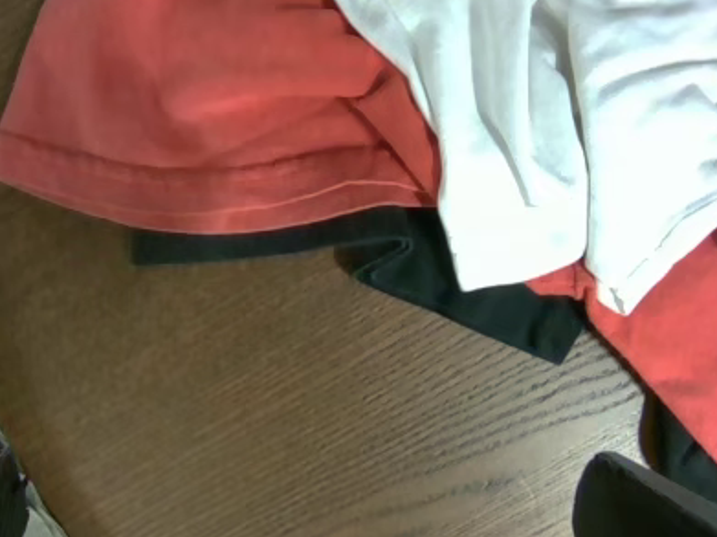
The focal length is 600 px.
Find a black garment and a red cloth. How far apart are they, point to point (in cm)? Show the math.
Black garment: pixel (387, 239), depth: about 18.9 cm
Red cloth: pixel (213, 116), depth: about 19.6 cm
Difference across the image: about 7.0 cm
Depth difference = 19.6 - 18.9 = 0.7 cm
Total distance = sqrt(difference across the image^2 + depth difference^2) = sqrt(7.0^2 + 0.7^2) = 7.0 cm
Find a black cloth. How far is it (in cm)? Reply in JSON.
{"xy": [681, 460], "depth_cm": 20.6}
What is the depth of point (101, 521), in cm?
21.2
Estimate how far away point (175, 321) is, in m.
0.208
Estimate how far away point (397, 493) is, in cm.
21.1
